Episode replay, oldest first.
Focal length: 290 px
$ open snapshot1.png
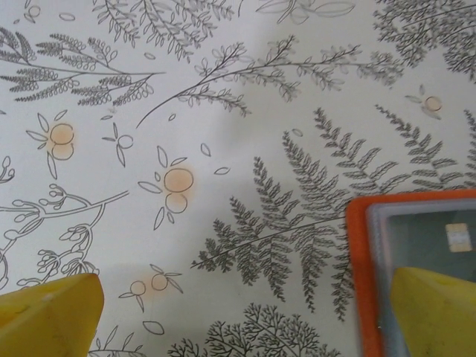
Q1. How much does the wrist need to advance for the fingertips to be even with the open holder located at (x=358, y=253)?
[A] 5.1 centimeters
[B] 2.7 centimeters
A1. B

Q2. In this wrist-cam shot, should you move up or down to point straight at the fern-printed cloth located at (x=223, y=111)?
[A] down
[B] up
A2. B

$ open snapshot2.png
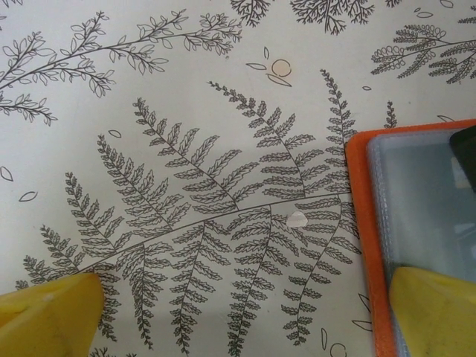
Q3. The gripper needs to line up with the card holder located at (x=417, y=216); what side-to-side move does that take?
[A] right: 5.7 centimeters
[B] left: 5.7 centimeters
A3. A

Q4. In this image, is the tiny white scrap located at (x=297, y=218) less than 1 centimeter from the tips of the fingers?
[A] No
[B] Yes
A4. A

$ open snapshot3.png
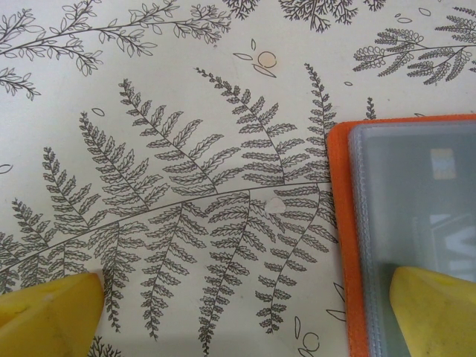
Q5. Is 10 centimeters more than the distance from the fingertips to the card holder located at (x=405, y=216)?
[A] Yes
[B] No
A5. A

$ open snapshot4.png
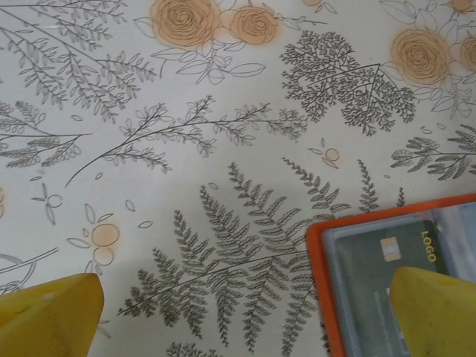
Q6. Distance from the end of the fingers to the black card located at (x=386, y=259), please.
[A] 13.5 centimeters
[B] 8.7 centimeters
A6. B

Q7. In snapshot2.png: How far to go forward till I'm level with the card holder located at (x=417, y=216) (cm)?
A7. 1.2 centimeters

